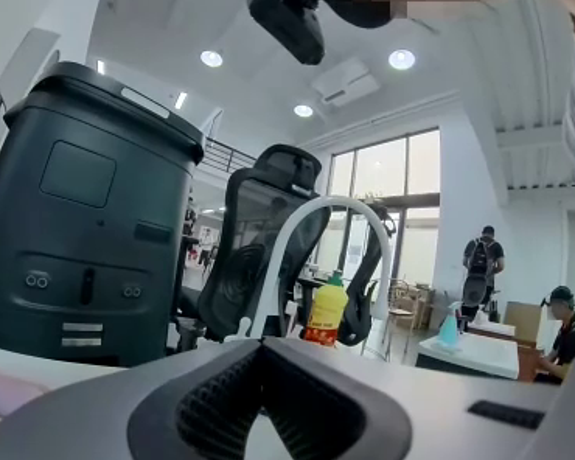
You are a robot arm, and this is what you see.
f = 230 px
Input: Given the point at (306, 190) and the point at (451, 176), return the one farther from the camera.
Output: point at (451, 176)
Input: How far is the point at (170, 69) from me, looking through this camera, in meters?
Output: 4.31
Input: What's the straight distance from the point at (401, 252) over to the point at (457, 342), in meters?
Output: 4.16
